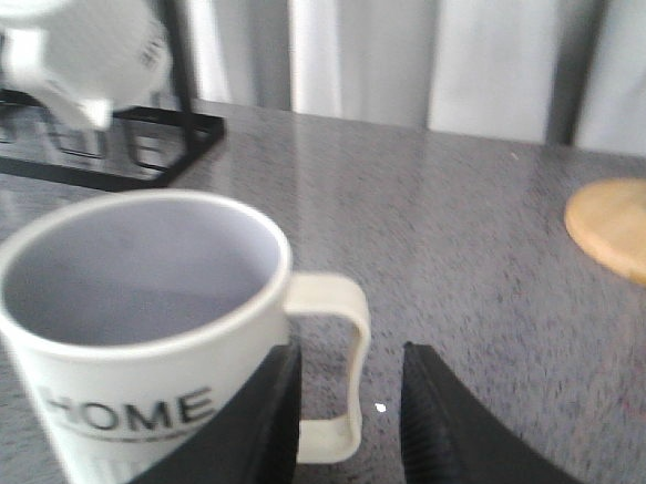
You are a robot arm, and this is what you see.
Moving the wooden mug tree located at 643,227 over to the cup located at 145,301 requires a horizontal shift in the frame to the left.
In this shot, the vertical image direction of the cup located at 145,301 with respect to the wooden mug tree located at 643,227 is down.
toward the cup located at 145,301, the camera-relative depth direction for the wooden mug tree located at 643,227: closer
